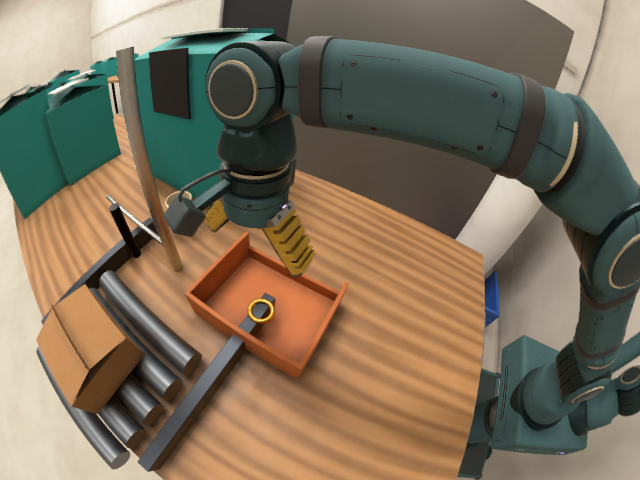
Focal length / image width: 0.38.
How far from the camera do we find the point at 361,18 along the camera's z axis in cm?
96.1

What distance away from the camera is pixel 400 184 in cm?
153.4

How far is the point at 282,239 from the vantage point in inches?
9.60

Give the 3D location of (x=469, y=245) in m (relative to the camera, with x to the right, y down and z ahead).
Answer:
(1.009, 0.037, 1.451)

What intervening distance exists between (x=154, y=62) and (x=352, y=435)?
1051mm

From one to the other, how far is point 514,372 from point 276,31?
9.769ft

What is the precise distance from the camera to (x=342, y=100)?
131mm

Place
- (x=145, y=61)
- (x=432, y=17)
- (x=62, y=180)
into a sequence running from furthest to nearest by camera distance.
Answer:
1. (x=432, y=17)
2. (x=62, y=180)
3. (x=145, y=61)

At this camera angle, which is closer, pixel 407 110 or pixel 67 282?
pixel 407 110

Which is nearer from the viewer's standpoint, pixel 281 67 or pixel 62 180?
pixel 281 67

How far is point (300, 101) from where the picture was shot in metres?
0.138

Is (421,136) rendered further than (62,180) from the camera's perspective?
No

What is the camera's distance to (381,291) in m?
0.641

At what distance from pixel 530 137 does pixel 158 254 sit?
2.532 feet

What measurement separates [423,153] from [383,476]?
1505mm

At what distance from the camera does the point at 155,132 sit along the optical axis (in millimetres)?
658

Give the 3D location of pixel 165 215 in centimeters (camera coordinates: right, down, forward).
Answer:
(-12.4, -2.0, 17.1)

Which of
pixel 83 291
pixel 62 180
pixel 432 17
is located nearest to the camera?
pixel 83 291

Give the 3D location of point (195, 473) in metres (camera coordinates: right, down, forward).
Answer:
(-0.232, 0.435, 0.267)

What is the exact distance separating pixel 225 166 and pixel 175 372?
45.2 centimetres

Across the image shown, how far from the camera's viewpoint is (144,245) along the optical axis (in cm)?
60.3

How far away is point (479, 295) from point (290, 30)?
172.9 centimetres

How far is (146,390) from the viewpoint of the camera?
33.1 centimetres
